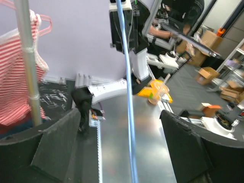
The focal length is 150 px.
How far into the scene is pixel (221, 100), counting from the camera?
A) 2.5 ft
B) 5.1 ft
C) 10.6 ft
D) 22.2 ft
C
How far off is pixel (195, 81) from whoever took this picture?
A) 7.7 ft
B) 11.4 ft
B
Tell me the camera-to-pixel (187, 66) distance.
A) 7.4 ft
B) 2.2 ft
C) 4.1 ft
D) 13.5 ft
D
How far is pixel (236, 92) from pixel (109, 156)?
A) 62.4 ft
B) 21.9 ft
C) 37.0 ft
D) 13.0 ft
D
